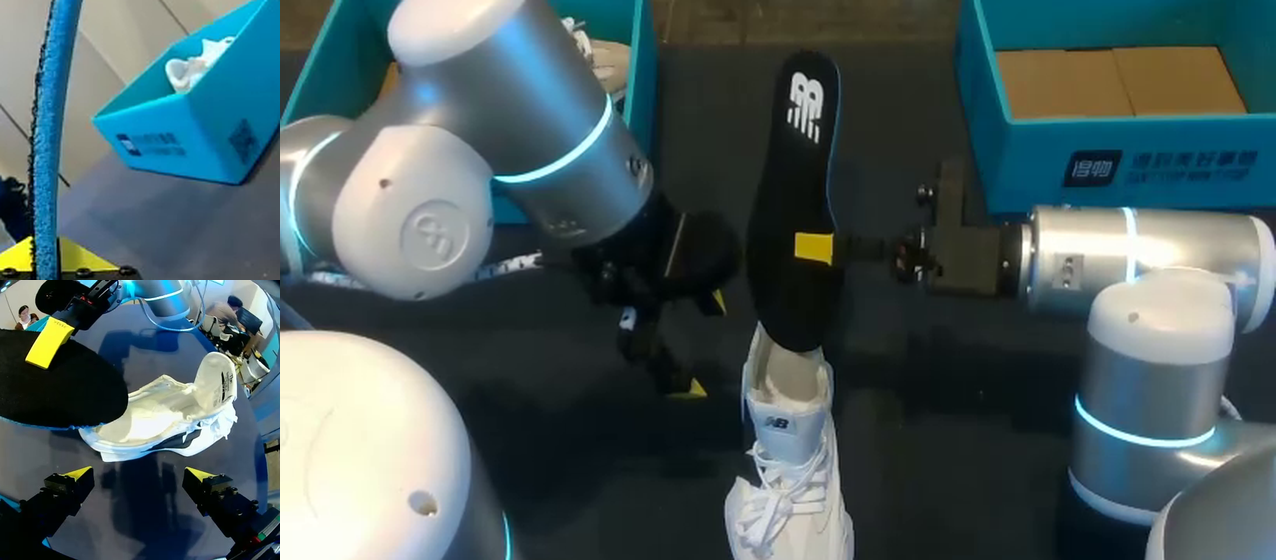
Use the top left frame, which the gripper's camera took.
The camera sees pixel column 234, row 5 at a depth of 84.1in.
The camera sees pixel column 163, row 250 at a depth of 14.8in.
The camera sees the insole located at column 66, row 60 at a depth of 3.1in.
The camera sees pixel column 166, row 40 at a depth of 83.0in.
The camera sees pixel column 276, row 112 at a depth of 16.4in.
